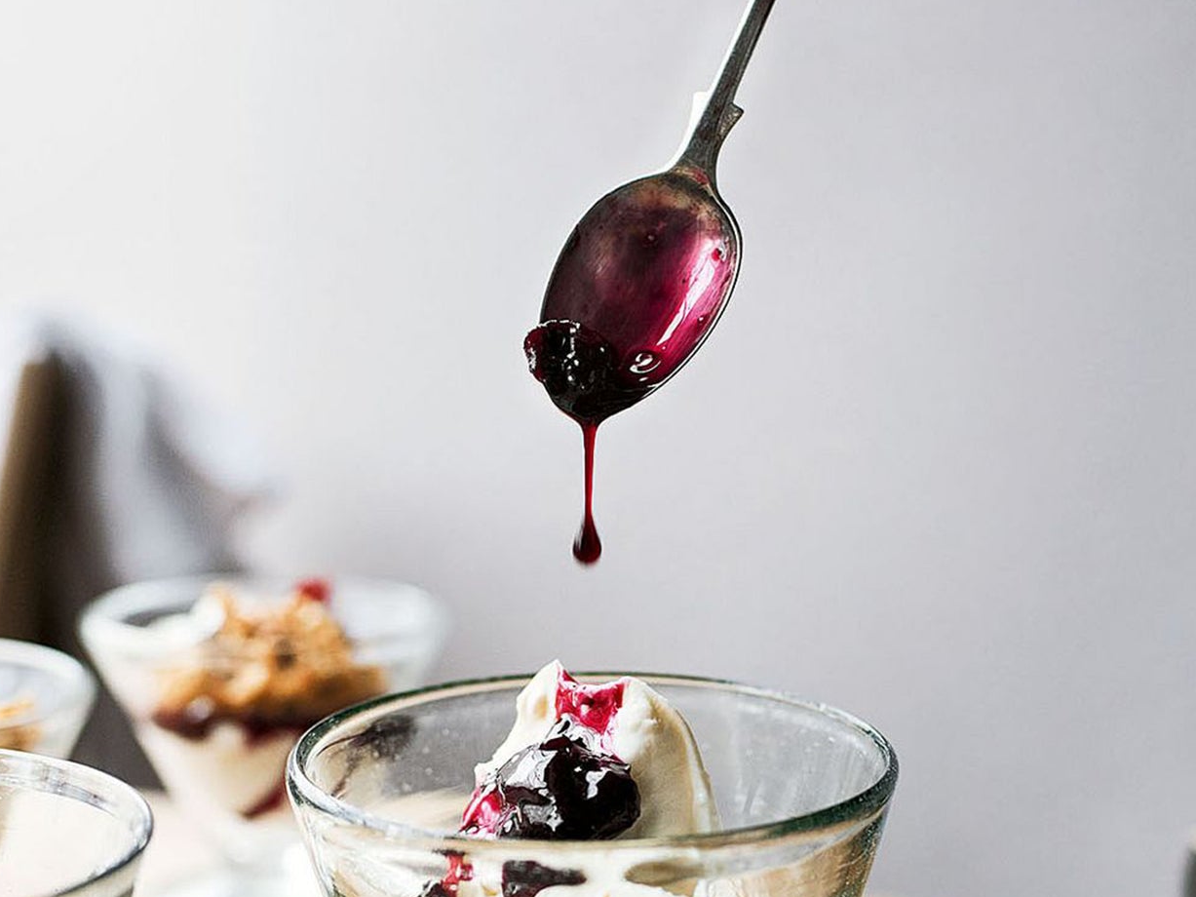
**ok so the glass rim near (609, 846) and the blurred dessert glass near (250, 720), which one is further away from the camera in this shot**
The blurred dessert glass is deeper.

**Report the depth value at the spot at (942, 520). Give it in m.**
It's about 0.939 metres away.

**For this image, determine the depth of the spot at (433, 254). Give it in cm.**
98.7 centimetres or so.

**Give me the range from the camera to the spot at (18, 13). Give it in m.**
1.025 metres from the camera.

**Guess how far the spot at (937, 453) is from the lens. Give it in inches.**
Close to 36.7 inches.

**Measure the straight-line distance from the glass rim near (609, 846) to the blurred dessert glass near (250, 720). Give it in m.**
Around 0.272 metres.

